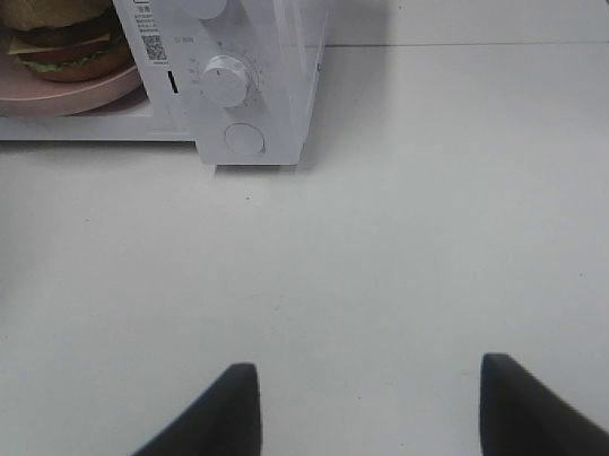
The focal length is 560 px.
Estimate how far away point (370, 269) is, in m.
0.461
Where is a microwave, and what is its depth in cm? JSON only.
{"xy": [222, 79], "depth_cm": 43.3}
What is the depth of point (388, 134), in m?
0.576
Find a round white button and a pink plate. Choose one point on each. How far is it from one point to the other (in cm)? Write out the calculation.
Round white button: at (244, 140), depth ≈ 49.4 cm
Pink plate: at (26, 95), depth ≈ 49.8 cm
Offset across the image ≈ 19.4 cm
Depth offset = 49.8 - 49.4 = 0.4 cm
Total distance = sqrt(offset across the image^2 + depth offset^2) = sqrt(19.4^2 + 0.4^2) = 19.4 cm
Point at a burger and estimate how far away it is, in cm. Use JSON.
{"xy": [63, 28], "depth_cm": 48.0}
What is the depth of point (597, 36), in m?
0.693
